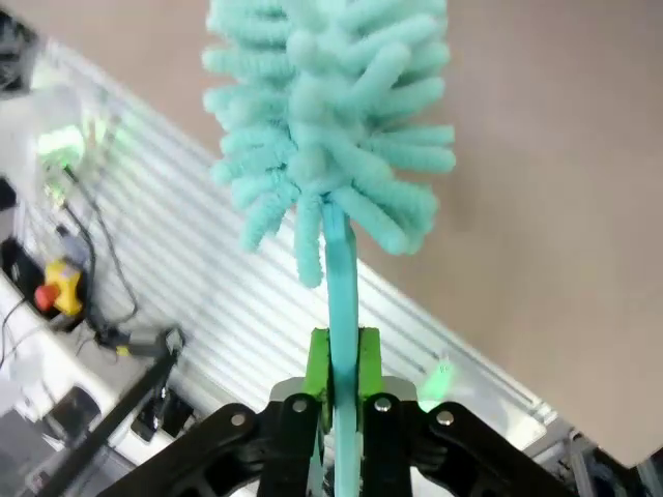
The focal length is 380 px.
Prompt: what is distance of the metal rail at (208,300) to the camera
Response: I'd estimate 21.5 in.

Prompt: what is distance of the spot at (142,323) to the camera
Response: I'd estimate 23.6 in.

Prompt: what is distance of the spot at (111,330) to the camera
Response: I'd estimate 24.2 in.

